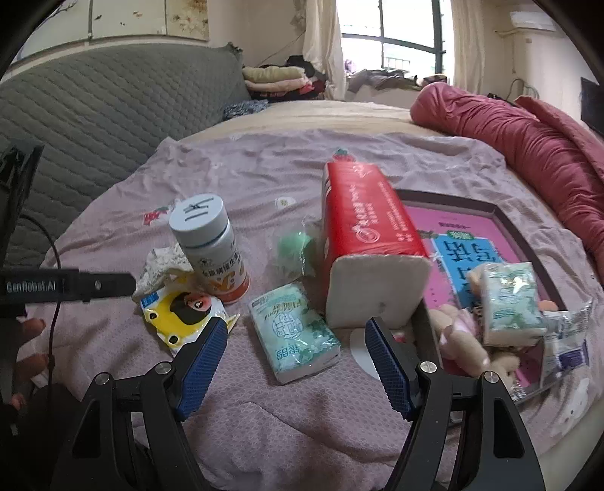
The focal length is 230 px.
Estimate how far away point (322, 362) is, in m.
0.163
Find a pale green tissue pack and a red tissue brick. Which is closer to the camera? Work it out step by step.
Pale green tissue pack: at (295, 332), depth ≈ 17.2 cm
Red tissue brick: at (370, 242), depth ≈ 15.1 cm
Comparison: 15.1 < 17.2
Closer: red tissue brick
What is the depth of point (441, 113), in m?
0.750
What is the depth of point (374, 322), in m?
0.106
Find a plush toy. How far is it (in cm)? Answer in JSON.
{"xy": [457, 336], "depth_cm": 13.3}
